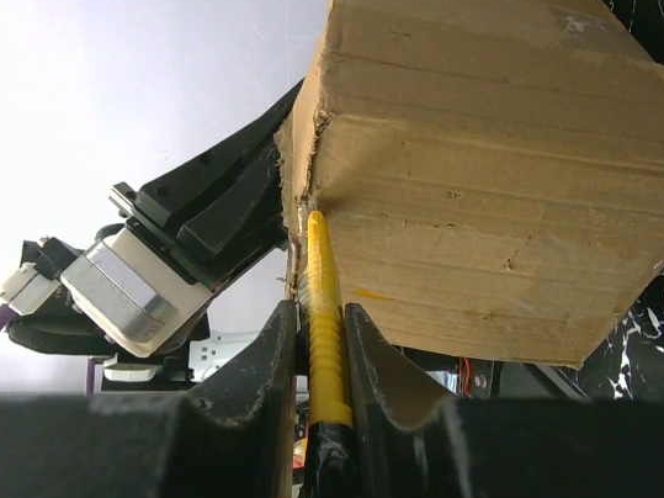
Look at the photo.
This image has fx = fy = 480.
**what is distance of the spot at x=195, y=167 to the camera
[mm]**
264 millimetres

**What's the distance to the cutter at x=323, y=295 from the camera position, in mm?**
138 millimetres

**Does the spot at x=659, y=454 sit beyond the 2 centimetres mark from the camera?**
yep

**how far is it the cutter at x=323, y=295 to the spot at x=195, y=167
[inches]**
6 inches

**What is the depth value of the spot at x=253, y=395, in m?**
0.08 metres

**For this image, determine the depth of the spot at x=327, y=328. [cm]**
12 centimetres

